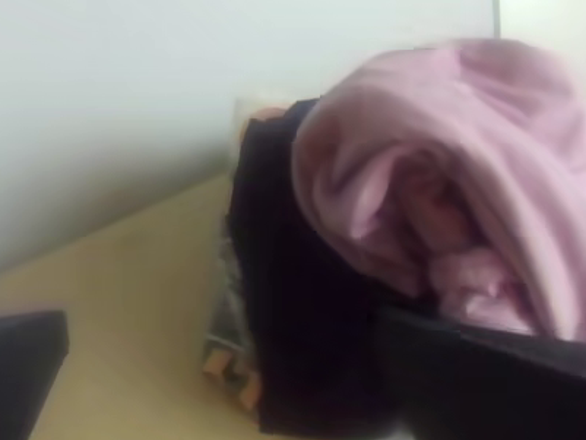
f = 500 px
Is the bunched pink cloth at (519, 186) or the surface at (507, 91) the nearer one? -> bunched pink cloth at (519, 186)
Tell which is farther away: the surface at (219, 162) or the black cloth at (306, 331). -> surface at (219, 162)
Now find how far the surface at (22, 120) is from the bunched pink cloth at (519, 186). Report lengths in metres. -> 0.553
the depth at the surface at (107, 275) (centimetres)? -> 46.0
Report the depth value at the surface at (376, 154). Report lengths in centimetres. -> 19.1
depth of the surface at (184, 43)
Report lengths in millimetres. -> 562
